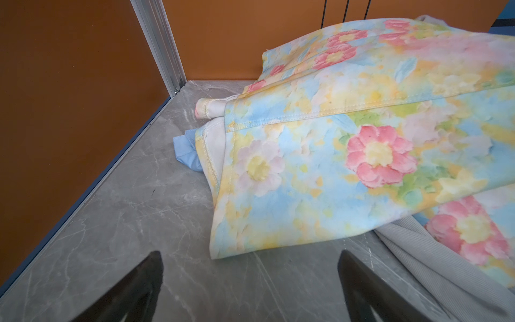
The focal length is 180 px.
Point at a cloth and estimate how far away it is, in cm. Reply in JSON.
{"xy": [451, 285], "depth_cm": 12.3}
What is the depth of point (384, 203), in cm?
12.0
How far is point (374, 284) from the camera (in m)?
0.070
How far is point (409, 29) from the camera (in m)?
0.201
